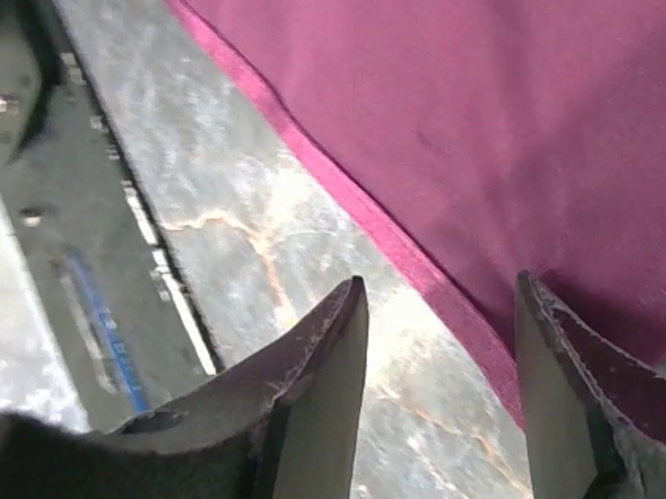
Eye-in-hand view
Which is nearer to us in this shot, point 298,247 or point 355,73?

Point 355,73.

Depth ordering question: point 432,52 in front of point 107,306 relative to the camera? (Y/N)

Y

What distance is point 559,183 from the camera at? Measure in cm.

Roughly 13.9 cm.

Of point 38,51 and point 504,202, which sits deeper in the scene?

It would be point 38,51.

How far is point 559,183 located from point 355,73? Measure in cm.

I'd say 6.8 cm.

